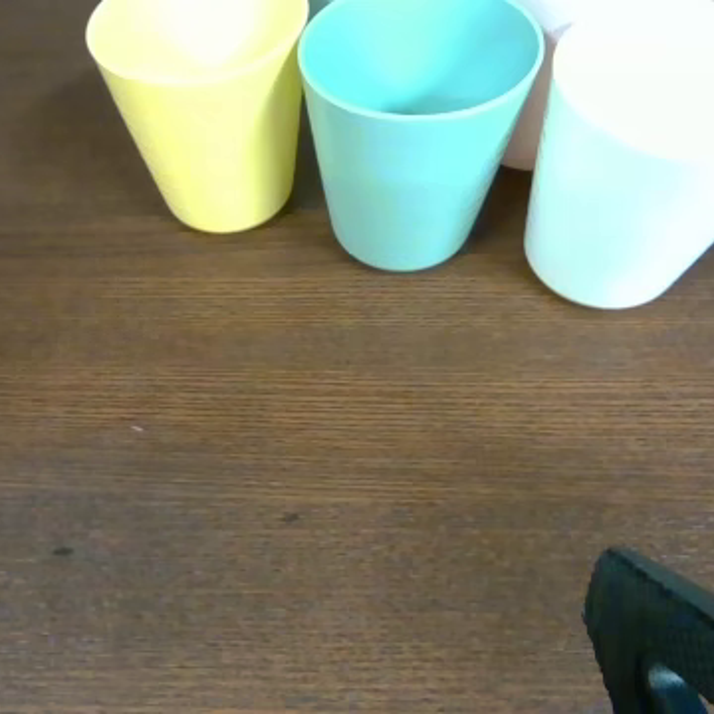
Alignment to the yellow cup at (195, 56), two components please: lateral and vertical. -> 1.5 inches to the left / 2.7 inches up
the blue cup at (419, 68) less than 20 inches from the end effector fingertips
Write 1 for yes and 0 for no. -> 1
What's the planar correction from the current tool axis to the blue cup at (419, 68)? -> 2.0 inches to the right / 2.5 inches up
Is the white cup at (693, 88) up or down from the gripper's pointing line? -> up
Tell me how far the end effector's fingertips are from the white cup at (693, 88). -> 7.9 inches
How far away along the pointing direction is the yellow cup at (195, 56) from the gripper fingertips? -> 8.7 inches
